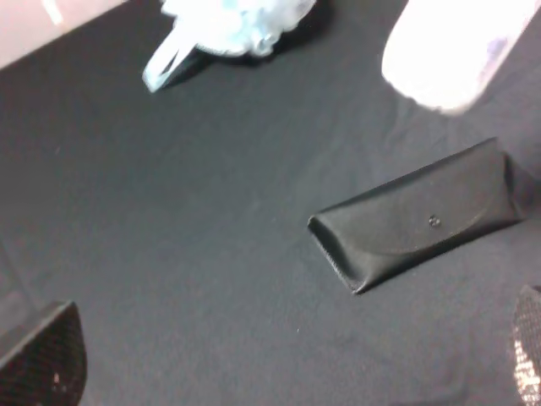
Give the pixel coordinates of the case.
(418, 225)

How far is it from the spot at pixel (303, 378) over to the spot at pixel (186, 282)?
12.5 cm.

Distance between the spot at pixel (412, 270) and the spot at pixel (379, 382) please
9.6 cm.

